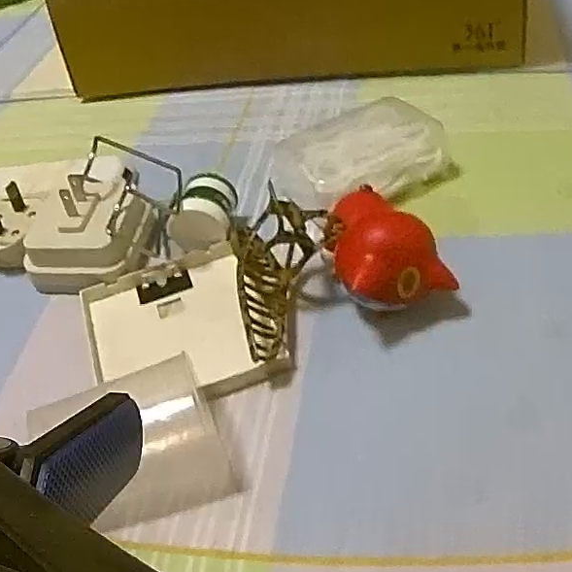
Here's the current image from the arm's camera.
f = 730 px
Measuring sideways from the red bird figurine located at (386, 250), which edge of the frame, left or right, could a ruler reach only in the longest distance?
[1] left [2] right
1
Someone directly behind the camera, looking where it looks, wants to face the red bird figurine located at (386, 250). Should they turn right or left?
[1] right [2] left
1
